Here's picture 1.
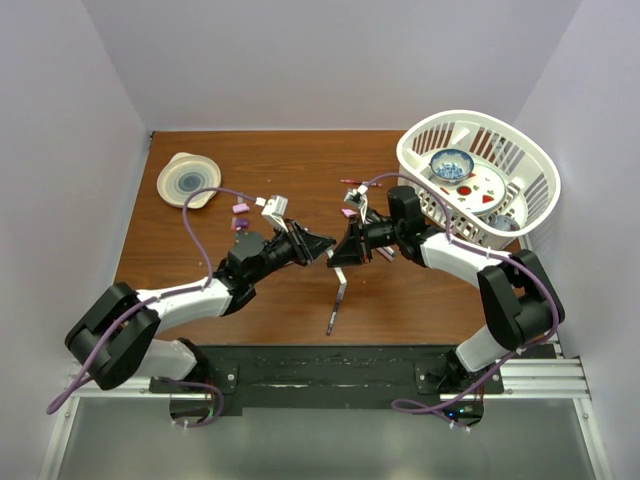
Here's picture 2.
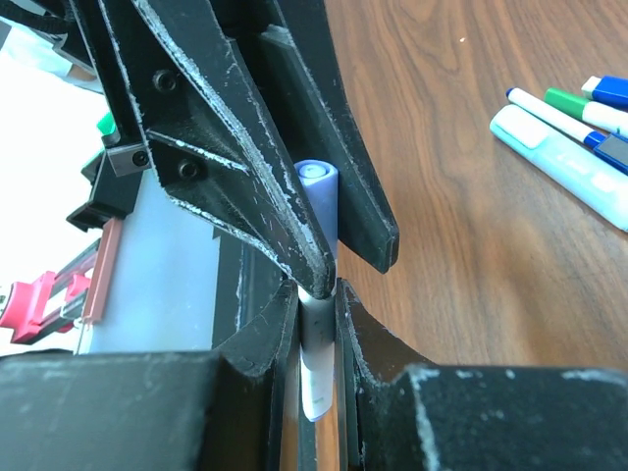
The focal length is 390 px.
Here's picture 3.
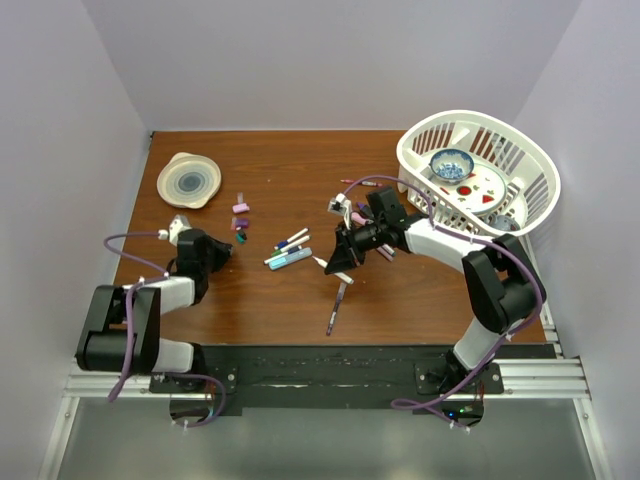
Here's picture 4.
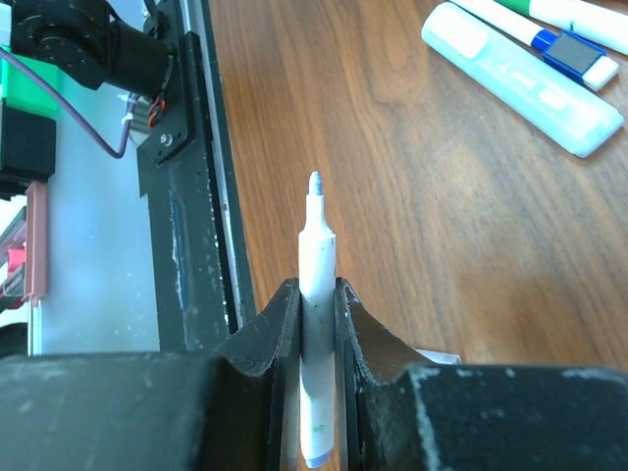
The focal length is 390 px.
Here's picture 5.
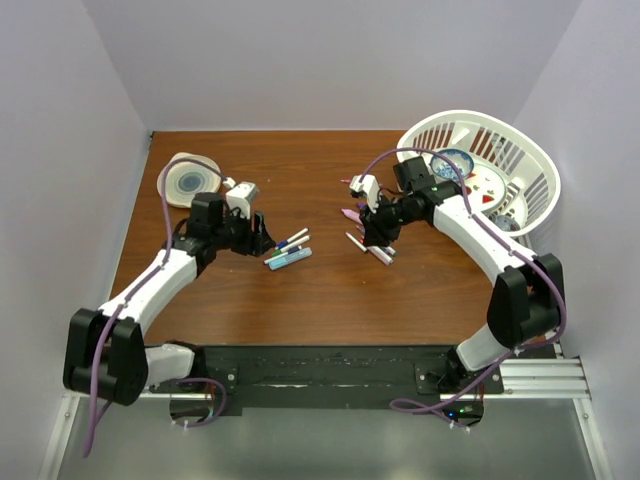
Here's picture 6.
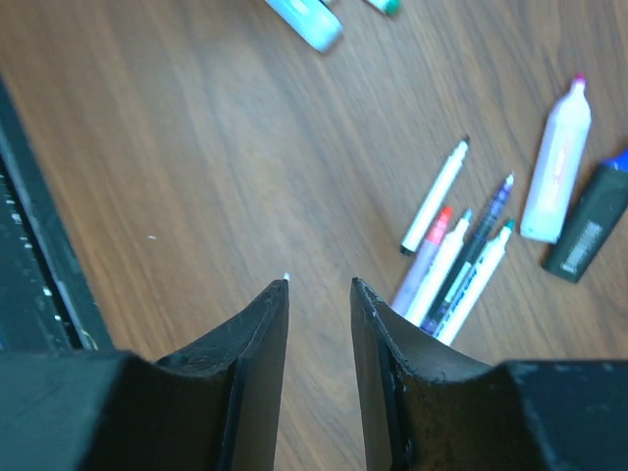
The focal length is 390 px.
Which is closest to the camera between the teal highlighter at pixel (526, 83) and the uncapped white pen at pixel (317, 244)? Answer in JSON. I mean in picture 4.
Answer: {"estimate": "uncapped white pen"}
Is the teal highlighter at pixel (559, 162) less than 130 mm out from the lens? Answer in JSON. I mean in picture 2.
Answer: {"estimate": false}
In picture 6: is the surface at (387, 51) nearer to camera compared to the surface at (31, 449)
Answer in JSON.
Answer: {"estimate": false}
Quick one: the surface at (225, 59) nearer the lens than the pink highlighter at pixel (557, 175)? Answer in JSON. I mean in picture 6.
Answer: {"estimate": false}
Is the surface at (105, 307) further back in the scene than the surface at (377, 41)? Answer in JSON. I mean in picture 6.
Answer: {"estimate": true}
